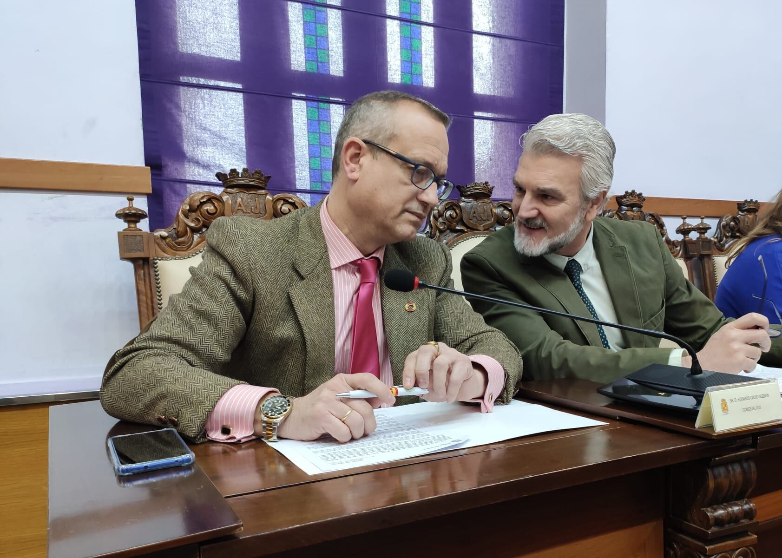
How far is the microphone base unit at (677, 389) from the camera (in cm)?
87.1
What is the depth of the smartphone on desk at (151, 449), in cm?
65.5
